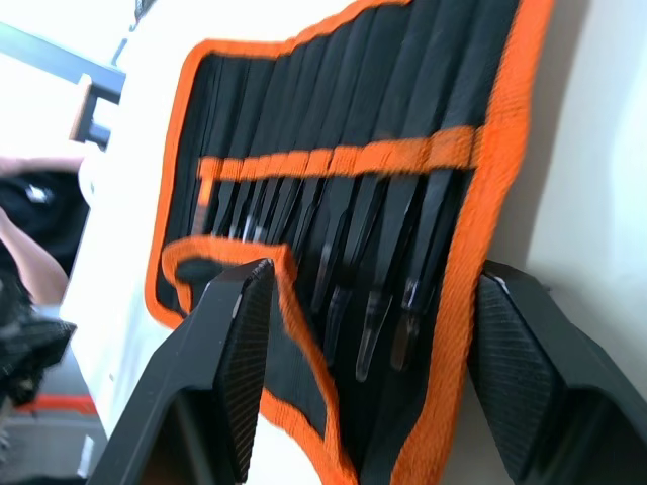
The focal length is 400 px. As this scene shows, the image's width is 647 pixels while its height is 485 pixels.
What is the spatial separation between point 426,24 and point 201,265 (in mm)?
119

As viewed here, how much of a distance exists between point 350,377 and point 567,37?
0.10 metres

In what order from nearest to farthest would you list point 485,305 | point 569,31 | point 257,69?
1. point 485,305
2. point 569,31
3. point 257,69

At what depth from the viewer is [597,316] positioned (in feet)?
0.26

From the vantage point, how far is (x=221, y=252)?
0.510 ft

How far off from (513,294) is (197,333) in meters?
0.05

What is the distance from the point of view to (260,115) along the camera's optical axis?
173 millimetres

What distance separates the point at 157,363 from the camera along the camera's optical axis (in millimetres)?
61

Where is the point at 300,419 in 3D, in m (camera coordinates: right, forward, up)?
(-0.006, 0.107, -0.049)

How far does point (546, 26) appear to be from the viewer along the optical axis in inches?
3.93

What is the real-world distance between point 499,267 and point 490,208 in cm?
1.1

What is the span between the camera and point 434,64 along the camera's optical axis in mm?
96

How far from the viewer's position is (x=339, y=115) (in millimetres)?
122

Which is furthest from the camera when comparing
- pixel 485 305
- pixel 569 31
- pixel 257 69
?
pixel 257 69

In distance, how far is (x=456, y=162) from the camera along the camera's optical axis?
8.4cm

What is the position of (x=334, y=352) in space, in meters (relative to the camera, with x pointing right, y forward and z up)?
(0.003, 0.104, -0.029)

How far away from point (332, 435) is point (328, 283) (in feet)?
0.12

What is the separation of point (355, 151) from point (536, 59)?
0.05m

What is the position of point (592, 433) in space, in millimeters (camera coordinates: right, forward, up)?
(37, 55, -27)

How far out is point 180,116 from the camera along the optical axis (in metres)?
0.23

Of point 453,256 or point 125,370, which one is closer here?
point 453,256

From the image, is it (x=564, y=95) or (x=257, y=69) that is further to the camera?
(x=257, y=69)
